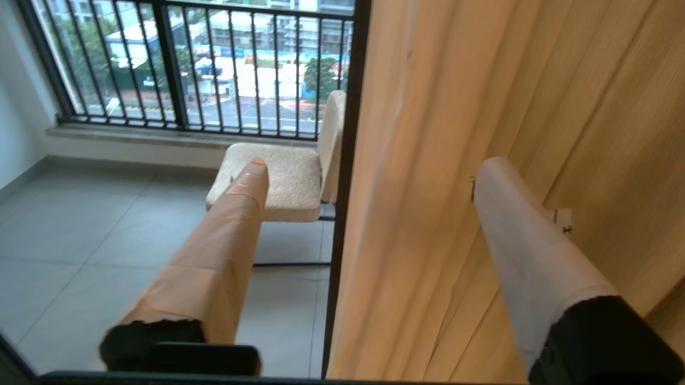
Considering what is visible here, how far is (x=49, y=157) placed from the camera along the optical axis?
2.296 m

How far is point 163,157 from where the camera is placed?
226.3 centimetres

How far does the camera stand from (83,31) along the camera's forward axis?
196.7 centimetres

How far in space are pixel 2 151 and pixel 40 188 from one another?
26.3 cm

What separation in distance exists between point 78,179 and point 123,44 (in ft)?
2.938

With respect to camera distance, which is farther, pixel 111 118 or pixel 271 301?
pixel 111 118

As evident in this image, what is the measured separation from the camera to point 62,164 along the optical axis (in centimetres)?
230.1

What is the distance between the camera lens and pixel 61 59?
205.8cm

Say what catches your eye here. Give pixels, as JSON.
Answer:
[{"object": "curtains", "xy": [430, 187]}]

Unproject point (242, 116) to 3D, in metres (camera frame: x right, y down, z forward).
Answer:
(-0.644, -0.488, 2.265)

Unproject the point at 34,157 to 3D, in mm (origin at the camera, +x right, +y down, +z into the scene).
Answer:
(-1955, -225, 2217)

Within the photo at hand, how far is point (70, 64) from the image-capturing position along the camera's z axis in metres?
2.076

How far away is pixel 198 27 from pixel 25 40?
37.41 inches

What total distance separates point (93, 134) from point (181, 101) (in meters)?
0.588

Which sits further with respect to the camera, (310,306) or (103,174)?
(103,174)

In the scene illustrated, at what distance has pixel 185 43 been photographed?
1996 mm

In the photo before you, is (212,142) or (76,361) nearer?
(76,361)

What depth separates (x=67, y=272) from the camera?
1678mm
